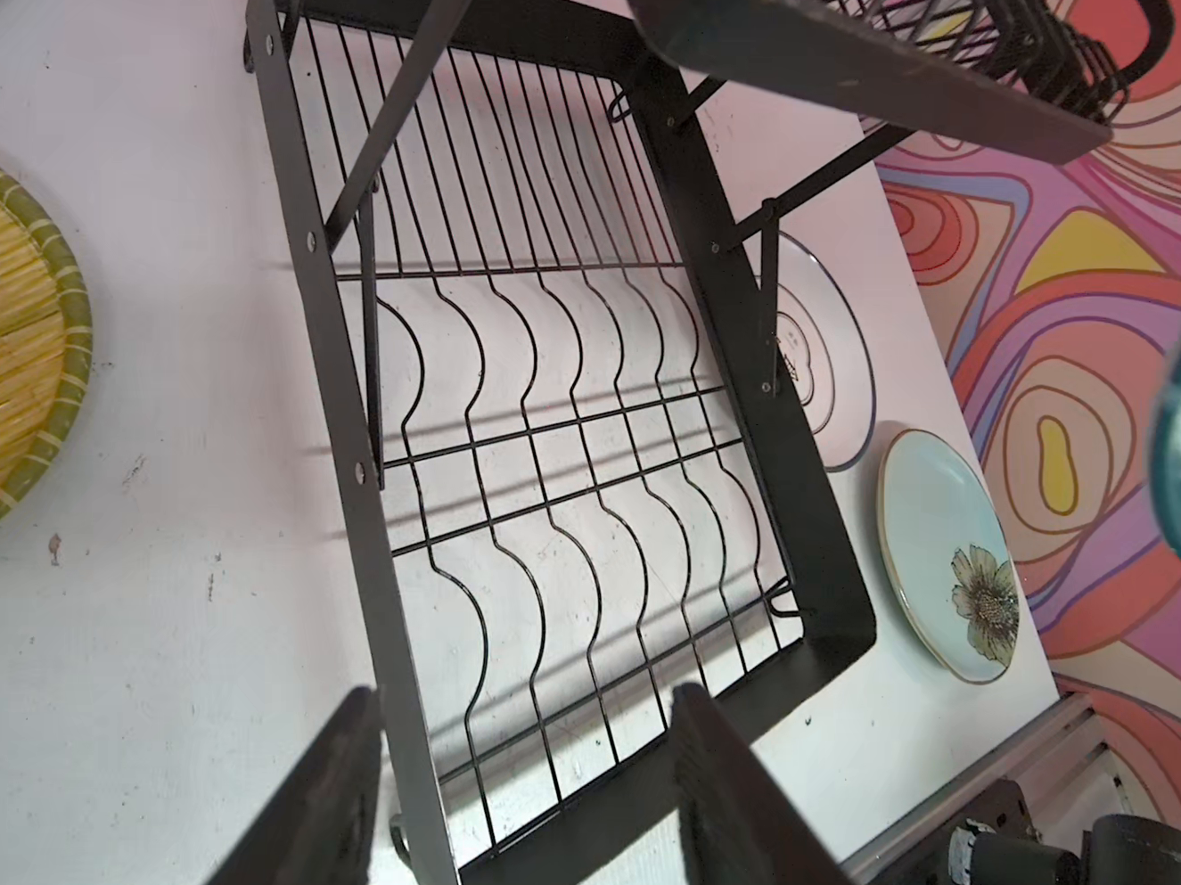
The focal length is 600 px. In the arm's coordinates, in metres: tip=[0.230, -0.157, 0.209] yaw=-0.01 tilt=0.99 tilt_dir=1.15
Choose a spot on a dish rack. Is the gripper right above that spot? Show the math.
Dish rack: pixel (595, 519)
Going straight down, the gripper lands at: (272, 687)
Gap right in the image ~ 0.164 m
Gap up in the image ~ 0.079 m
Image right, in the arm's axes = (cos(yaw), sin(yaw)) = (cos(-0.01), sin(-0.01)) = (1.000, -0.010)
Image up, in the arm's axes = (-sin(yaw), cos(yaw)) = (0.010, 1.000)
Move = gap right * image right + gap up * image up = 0.164 * (1.000, -0.010) + 0.079 * (0.010, 1.000) = (0.165, 0.077) m
Target = tip + move = (0.230, -0.157) + (0.165, 0.077) = (0.395, -0.080) m
Distance to move = sqrt(0.165**2 + 0.077**2) = 0.182 m
Lined up (within 0.02 m)? 0.182 >= 0.02, so no
